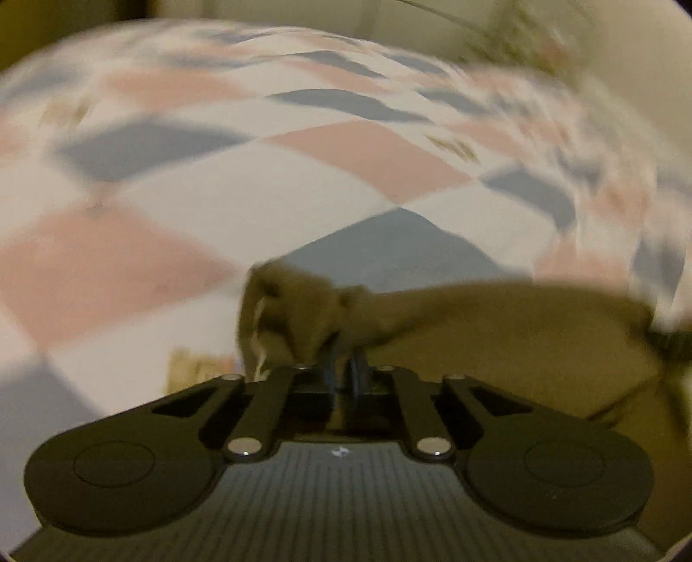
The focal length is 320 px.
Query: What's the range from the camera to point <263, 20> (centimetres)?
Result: approximately 127.4 cm
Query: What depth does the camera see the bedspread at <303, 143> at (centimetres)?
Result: approximately 27.3 cm
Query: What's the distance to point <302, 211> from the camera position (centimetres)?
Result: approximately 22.5 cm
